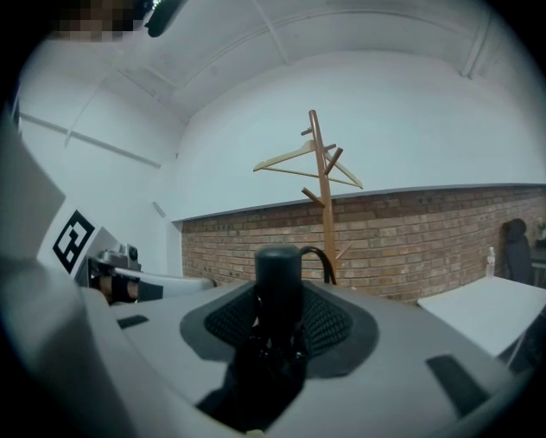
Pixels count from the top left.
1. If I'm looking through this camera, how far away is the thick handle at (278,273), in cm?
10 cm
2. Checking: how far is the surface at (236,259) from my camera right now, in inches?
42 in
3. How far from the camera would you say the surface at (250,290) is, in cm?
10 cm
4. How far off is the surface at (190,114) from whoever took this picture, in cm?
168 cm
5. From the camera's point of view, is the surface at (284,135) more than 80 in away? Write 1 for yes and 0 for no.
0
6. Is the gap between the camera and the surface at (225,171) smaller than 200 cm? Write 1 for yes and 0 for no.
1
